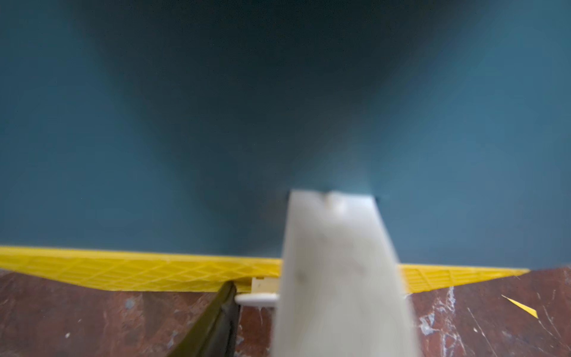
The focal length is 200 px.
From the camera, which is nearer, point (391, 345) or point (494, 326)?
point (391, 345)

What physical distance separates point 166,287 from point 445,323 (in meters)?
0.17

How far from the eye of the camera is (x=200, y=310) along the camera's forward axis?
11.5 centimetres

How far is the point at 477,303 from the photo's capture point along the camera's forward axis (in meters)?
0.14

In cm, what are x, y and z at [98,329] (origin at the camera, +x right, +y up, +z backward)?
(-9.7, -7.4, -10.4)

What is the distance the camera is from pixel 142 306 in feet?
0.37

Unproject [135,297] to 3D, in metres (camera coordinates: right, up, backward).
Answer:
(-0.085, -0.064, -0.114)

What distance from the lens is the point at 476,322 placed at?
5.34 inches

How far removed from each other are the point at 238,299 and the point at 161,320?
0.06m

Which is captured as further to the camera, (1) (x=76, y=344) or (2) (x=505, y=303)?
(2) (x=505, y=303)

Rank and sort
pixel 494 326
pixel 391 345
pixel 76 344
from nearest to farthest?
pixel 391 345, pixel 76 344, pixel 494 326

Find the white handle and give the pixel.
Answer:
[257,298]

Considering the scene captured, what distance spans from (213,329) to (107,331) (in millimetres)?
82

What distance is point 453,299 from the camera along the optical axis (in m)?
0.14

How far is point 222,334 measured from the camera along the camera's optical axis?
0.245 feet

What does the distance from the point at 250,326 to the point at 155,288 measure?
0.180ft

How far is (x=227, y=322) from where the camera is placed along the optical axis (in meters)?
0.08

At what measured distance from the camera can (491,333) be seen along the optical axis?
13.3cm
